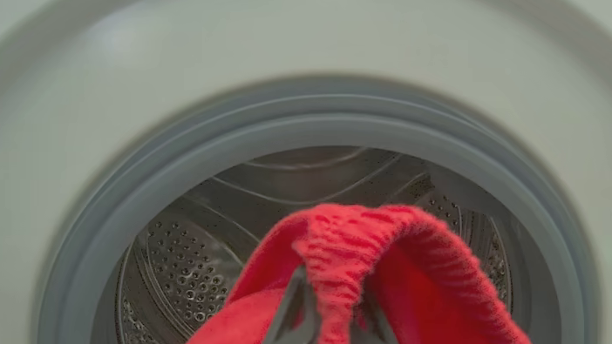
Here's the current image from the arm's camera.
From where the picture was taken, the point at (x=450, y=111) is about 8 inches away.
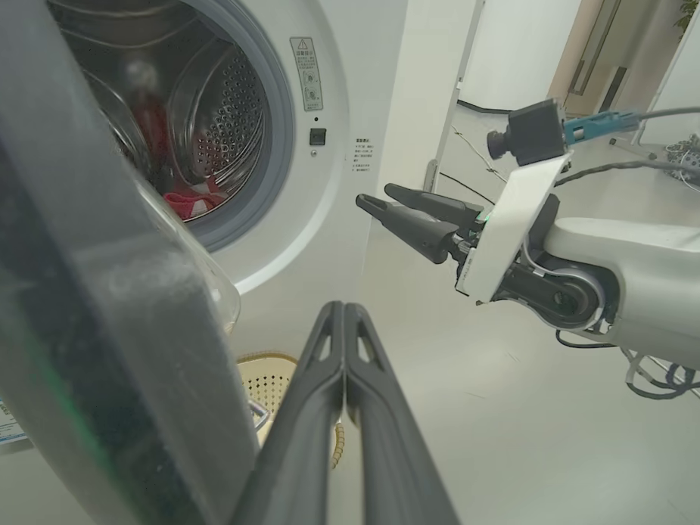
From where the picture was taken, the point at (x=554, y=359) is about 34 inches away.
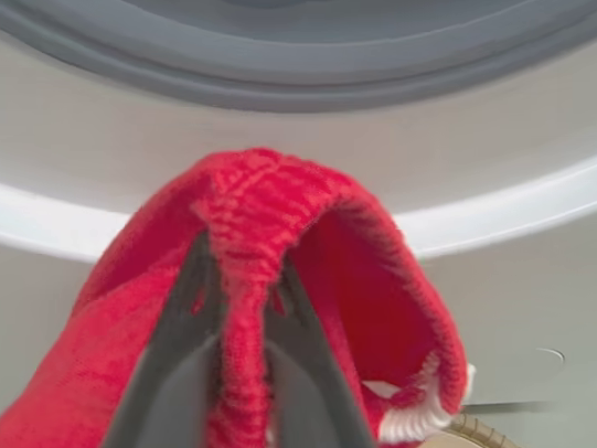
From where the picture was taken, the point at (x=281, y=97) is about 7 inches away.
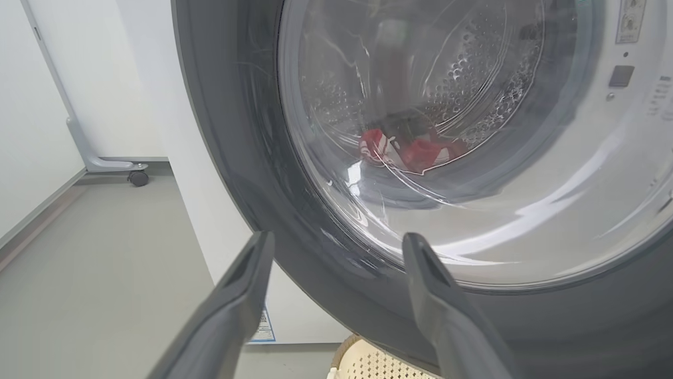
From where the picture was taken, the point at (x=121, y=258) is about 30 inches away.
